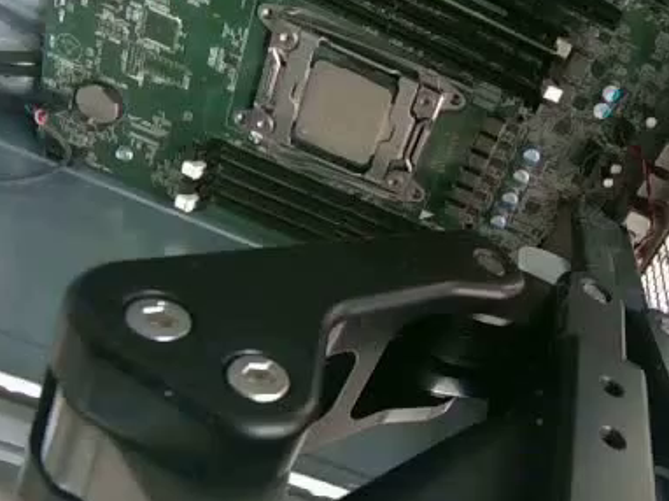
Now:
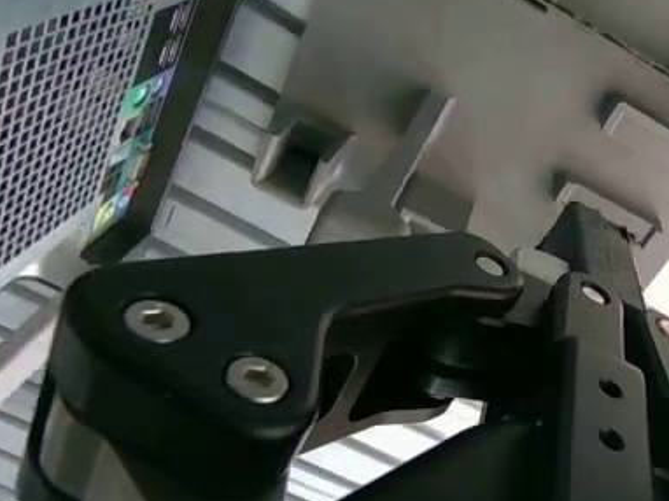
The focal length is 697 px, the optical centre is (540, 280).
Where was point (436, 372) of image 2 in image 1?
on the gripper
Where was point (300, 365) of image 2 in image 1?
on the gripper
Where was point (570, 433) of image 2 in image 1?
on the gripper
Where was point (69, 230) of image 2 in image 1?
hidden
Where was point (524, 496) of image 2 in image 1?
on the gripper
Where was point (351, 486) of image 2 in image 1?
out of view
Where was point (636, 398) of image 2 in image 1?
on the gripper
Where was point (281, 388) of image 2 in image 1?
on the gripper
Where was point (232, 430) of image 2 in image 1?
on the gripper
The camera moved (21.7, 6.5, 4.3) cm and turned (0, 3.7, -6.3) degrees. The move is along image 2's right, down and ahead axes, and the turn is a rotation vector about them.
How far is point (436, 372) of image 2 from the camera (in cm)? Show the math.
Same point in image 1: it moves with the camera, so can't triangulate
Depth by eye ≈ 11.1 cm
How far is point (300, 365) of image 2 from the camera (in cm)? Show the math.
Same point in image 1: it moves with the camera, so can't triangulate
Depth by eye ≈ 7.8 cm
